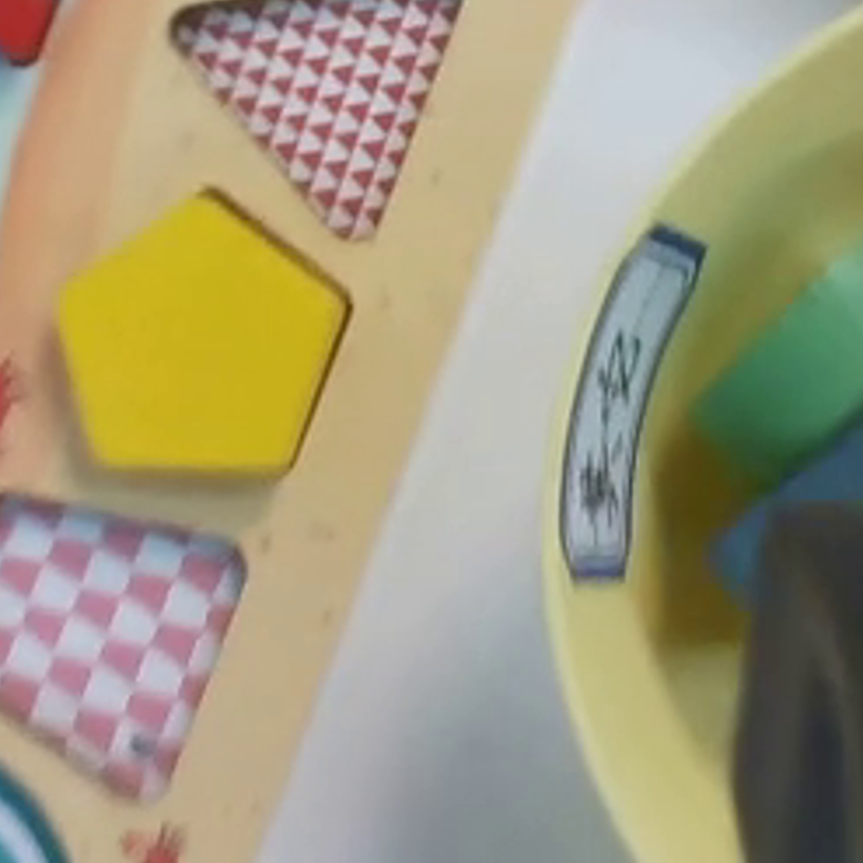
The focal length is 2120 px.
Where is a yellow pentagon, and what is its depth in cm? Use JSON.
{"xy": [197, 344], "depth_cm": 25.7}
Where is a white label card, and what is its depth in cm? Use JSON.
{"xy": [630, 407], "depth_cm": 22.7}
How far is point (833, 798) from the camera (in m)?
0.099
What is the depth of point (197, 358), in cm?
25.6
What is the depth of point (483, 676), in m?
0.253
